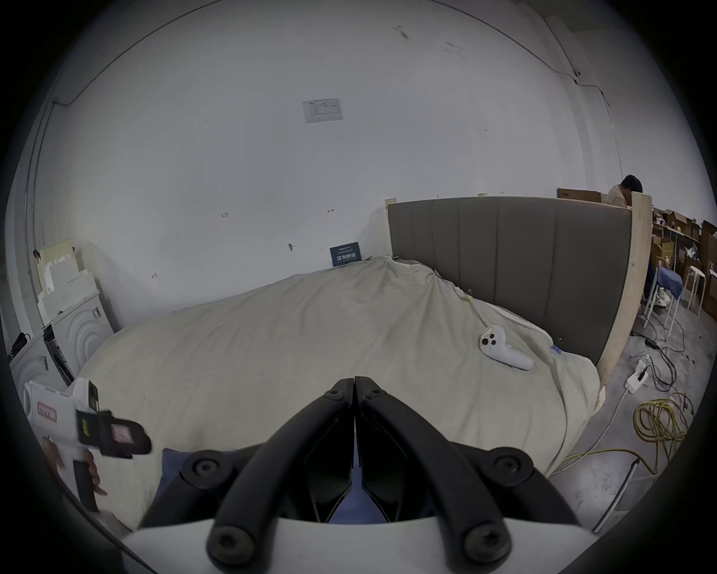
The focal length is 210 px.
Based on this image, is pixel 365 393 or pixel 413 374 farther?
pixel 413 374

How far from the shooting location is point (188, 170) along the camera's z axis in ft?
2.806

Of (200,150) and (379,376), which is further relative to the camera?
(200,150)

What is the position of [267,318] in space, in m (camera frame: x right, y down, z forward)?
(-0.330, 0.110, 0.720)

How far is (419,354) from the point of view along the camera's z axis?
0.434m

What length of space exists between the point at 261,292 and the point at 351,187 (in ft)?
2.554

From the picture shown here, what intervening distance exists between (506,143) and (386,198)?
1.376 m

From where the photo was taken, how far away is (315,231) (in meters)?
1.190

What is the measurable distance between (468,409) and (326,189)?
119.7cm

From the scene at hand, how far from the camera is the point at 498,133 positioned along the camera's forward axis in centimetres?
125.2

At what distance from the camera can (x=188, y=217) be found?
94.7 cm

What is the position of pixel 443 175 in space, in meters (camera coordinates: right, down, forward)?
(0.593, -0.780, 1.275)

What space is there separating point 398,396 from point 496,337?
9.11 inches

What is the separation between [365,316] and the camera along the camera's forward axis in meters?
0.620

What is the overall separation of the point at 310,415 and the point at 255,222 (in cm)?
123.4

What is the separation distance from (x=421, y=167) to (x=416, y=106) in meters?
0.469

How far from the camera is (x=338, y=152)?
1.072 metres

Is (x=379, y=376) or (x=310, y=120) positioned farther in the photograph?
(x=310, y=120)

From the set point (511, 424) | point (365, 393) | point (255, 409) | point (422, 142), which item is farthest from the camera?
point (422, 142)

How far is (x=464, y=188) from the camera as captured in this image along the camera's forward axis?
52.90 inches

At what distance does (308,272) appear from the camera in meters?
1.251

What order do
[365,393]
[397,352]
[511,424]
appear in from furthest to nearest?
1. [397,352]
2. [511,424]
3. [365,393]

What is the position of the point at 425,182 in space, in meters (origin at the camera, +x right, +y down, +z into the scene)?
(0.445, -0.697, 1.261)
